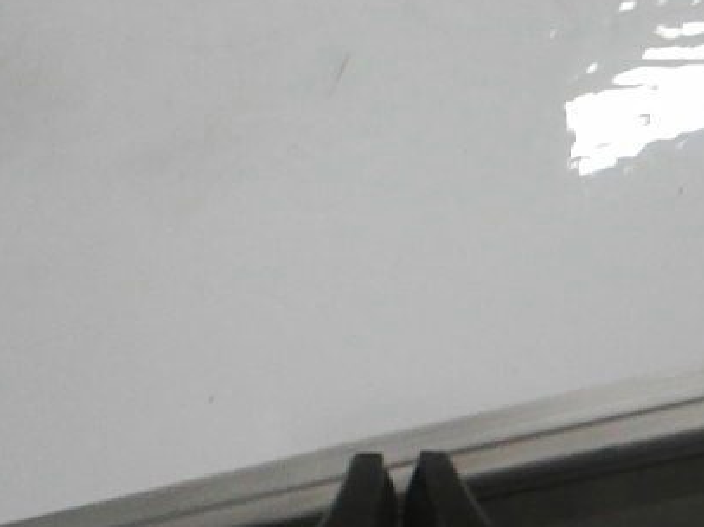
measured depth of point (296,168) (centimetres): 28.7
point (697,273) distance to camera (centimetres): 23.6
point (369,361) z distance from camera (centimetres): 26.1
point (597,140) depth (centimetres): 25.6
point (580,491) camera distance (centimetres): 23.1
